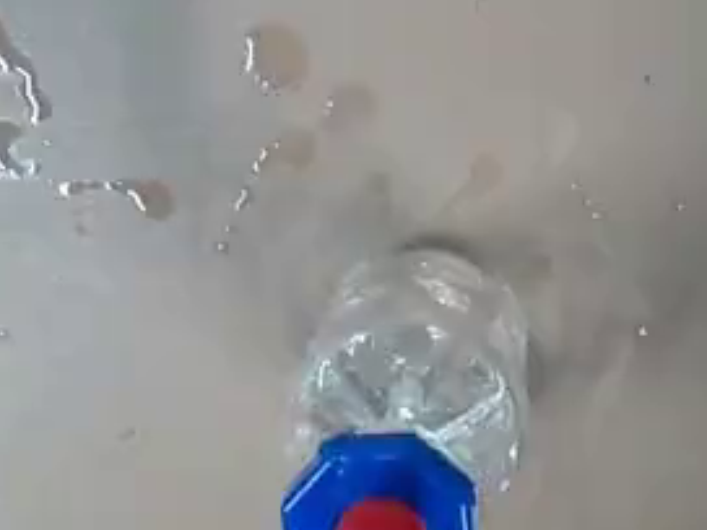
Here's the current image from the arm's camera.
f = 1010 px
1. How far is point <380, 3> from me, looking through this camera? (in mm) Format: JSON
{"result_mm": 262}
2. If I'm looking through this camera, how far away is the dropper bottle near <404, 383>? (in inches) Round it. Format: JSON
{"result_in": 9}
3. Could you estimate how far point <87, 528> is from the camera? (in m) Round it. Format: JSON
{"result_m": 0.32}
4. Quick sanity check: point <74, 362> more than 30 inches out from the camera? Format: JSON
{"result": false}
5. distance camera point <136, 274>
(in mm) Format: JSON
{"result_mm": 293}
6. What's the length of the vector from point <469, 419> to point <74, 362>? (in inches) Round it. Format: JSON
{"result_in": 5}
